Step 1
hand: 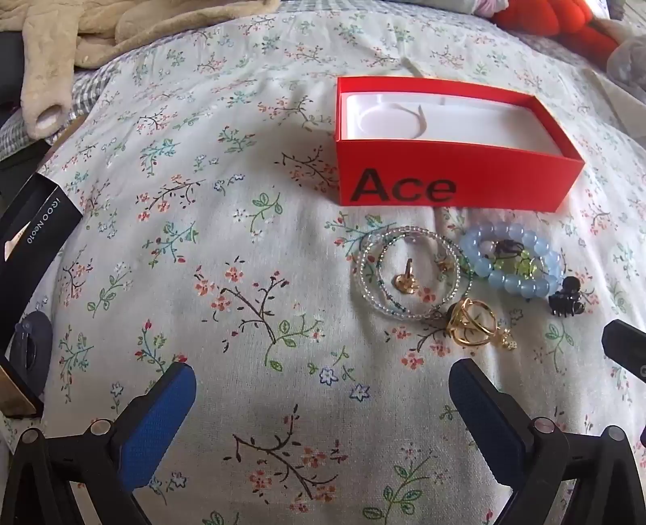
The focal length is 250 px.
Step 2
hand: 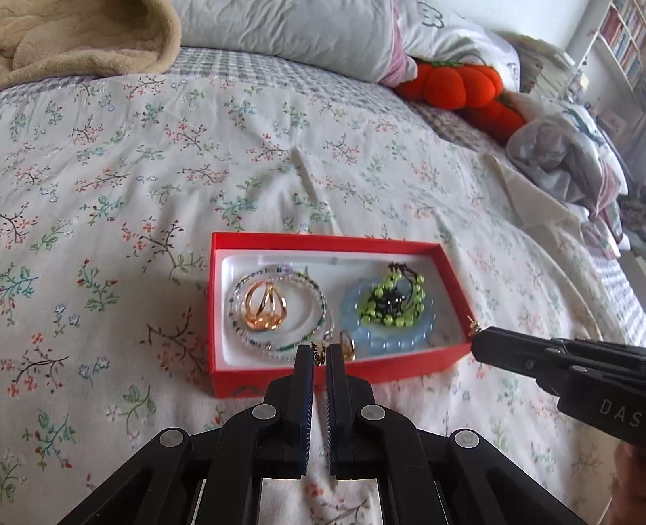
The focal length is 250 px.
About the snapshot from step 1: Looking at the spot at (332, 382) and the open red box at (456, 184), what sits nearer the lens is the spot at (332, 382).
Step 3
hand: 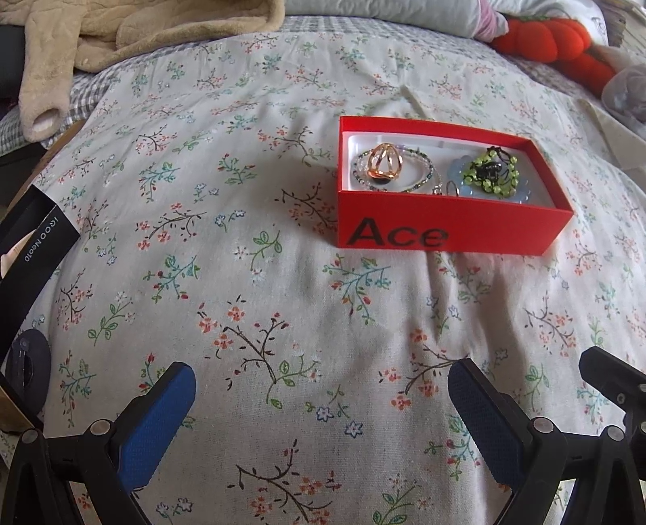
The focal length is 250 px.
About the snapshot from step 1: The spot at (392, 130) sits 19.5 cm from the camera.
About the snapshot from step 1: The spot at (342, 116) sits 19.3 cm from the camera.
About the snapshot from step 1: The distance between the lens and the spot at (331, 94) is 27.5 cm.
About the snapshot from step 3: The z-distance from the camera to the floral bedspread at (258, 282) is 19.9 cm.
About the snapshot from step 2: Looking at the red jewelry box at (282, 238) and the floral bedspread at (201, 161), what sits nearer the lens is the red jewelry box.
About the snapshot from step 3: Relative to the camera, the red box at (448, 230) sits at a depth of 19.4 cm.
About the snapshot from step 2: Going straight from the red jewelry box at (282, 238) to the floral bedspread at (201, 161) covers 20.4 cm.
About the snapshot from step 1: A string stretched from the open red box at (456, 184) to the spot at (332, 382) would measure 14.8 cm.
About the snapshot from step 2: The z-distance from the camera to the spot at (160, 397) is 15.4 cm.
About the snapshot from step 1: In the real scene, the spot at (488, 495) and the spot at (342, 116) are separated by 25.3 cm, point to point.
